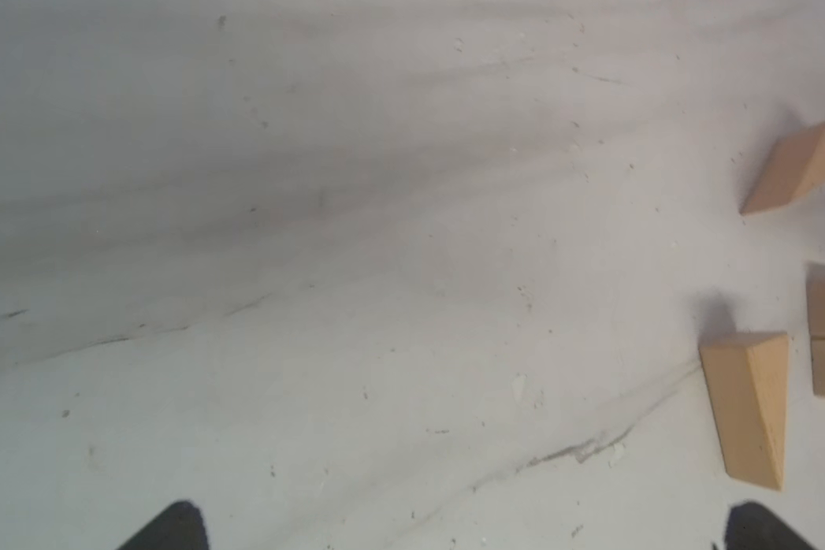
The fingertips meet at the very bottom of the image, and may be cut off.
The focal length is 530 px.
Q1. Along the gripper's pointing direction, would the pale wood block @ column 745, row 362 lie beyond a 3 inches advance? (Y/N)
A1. Y

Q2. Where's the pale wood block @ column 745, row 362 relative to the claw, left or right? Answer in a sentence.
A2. To line up with the pale wood block @ column 745, row 362, the gripper must shift right.

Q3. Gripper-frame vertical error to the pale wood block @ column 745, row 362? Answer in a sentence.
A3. The TCP, moving up or down in the gripper's frame to center on the pale wood block @ column 745, row 362, needs to go 2.7 inches down.

